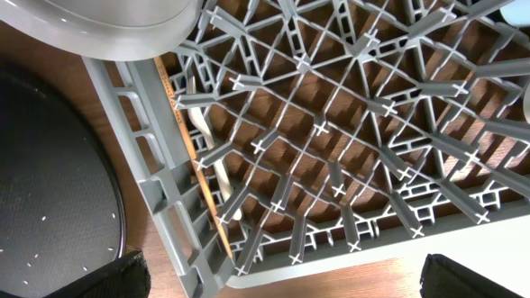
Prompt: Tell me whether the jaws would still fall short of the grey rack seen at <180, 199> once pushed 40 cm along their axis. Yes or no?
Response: No.

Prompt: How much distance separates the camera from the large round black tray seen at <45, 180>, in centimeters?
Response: 38

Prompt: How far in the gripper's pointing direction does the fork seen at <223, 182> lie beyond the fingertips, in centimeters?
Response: 21

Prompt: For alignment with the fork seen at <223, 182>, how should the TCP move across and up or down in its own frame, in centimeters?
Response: left 7, down 8

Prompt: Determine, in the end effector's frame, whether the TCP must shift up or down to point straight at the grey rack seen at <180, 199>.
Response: down

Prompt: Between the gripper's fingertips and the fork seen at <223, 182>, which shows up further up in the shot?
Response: The fork seen at <223, 182>.

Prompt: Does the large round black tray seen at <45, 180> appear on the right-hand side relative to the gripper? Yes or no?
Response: No.

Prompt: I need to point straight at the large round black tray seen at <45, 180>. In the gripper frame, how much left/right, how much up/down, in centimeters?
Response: left 32, down 11

